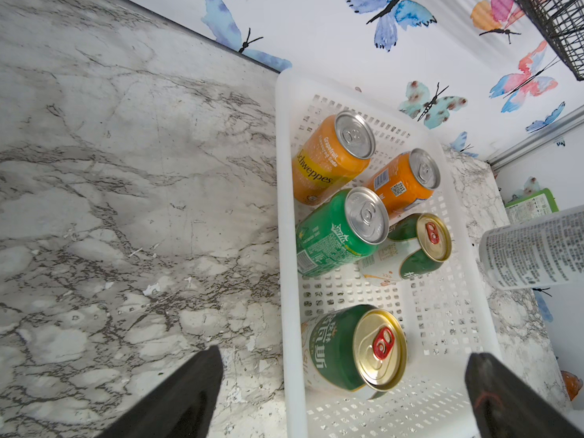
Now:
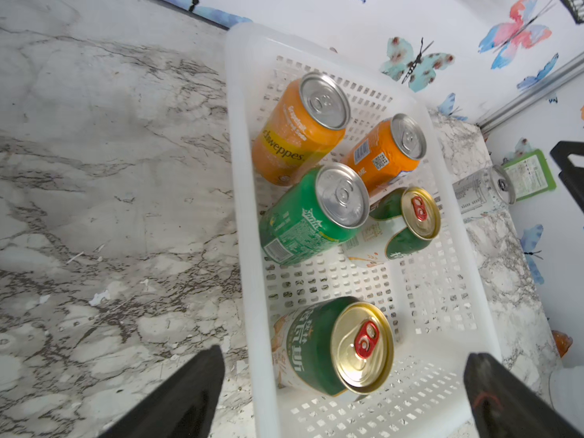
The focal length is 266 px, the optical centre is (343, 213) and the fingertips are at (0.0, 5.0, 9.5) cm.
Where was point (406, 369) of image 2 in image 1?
[413, 386]
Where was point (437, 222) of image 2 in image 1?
[448, 247]
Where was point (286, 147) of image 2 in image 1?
[318, 171]
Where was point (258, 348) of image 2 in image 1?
[291, 343]
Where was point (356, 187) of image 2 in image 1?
[378, 209]
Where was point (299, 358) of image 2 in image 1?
[322, 356]
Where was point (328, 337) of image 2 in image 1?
[350, 337]
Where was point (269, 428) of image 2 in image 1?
[298, 420]
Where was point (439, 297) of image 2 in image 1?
[448, 320]
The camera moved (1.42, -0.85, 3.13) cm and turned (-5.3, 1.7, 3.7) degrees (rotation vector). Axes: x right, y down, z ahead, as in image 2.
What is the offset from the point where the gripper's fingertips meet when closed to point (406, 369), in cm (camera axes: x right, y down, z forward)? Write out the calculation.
Match in image 1: (413, 386)
Lens distortion: small
With the camera's turn undone = (413, 386) rotated by (5.3, -1.7, -3.7) degrees = (411, 348)
Shift in y = 348 − 369 = -21 px
Pixels from centre = 348 − 213 = 135 px
Depth = (focal length × move down − pixels from centre × move ahead) / shift = (266 × (-0.85) − 135 × 3.13) / (-21) = (-226.1 − 422.55) / (-21) = -648.65 / (-21) = 30.9 cm
Right of the camera ≈ 7.3 cm
Down from the camera ≈ 16.9 cm
Offset = (right, down, depth) − fingertips = (7.3, 16.9, 30.9) − (0.0, 5.0, 9.5) = (7.3, 11.9, 21.4) cm
Is that point where the fingertips would close? no
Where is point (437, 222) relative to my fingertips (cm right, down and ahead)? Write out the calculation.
Match in image 1: (448, 247)
Lens distortion: small
With the camera's turn undone = (448, 247) rotated by (5.3, -1.7, -3.7) degrees = (440, 216)
Shift in y = 216 − 222 = -6 px, too small to triangulate
Depth by eye ≈ 26.4 cm
Right of the camera = (x − centre x) × depth / focal length = (437 − 343) × 26.4 / 266 = 9.3 cm
Down from the camera = (y − centre y) × depth / focal length = (222 − 213) × 26.4 / 266 = 0.9 cm
Offset = (right, down, depth) − fingertips = (9.3, 0.9, 26.4) − (0.0, 5.0, 9.5) = (9.3, -4.1, 16.9) cm
Is that point where the fingertips would close? no
